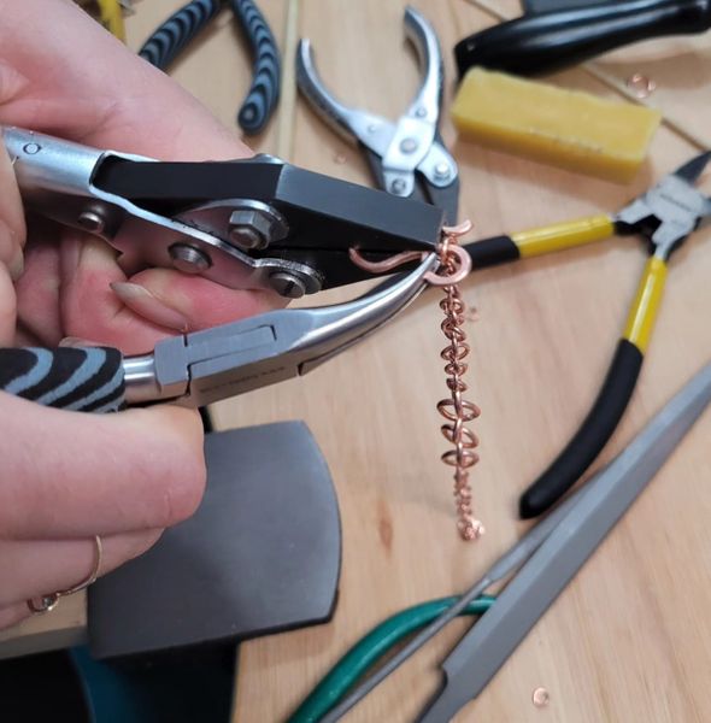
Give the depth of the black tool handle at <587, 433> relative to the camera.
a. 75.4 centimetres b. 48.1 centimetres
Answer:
b.
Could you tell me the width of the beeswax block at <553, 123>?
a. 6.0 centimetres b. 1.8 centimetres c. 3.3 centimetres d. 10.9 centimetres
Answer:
c.
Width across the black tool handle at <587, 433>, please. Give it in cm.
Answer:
1.1 centimetres
